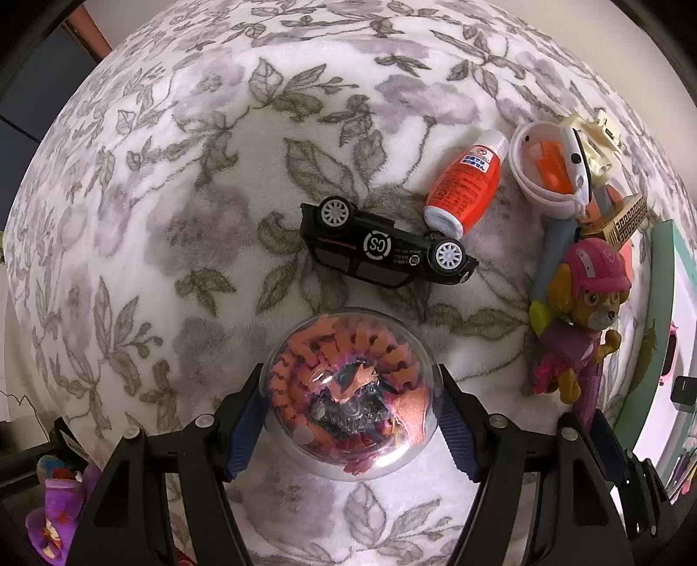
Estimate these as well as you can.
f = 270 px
Q1. Not the pixel distance, the real one: how far is the ball at (x=351, y=392) from pixel (x=532, y=109)?
A1. 15.0 inches

Q2. depth from camera for pixel (x=294, y=171)
A2. 9.1 inches

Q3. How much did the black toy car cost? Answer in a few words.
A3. Can't tell from the photo.

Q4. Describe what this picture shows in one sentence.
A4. A black gripper holds a clear, rounded object with orange and pink contents over a floral cloth, near a black toy car on its side, a red bottle with a white cap, a toy dog in a pink helmet and other small items.

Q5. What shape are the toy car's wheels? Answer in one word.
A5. Round

Q6. From the camera's point of view, is the ball at (x=351, y=392) or pixel (x=338, y=180) farther away?
A6. Pixel (x=338, y=180)

